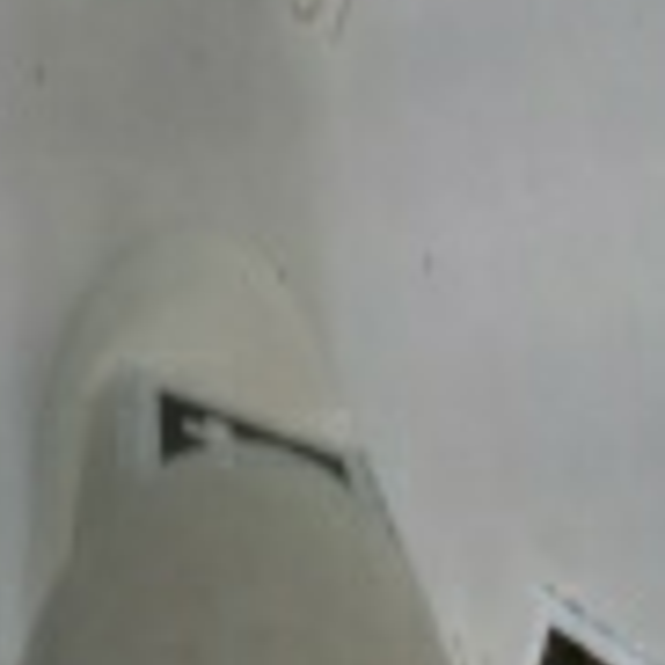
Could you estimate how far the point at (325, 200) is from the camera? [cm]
15.8 centimeters
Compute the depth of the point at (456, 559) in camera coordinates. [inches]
6.6 inches
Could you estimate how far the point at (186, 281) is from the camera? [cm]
15.1 centimeters
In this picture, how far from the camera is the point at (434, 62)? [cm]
15.9 centimeters
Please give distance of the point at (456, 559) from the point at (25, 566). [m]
0.061 meters
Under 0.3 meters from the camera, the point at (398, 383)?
yes
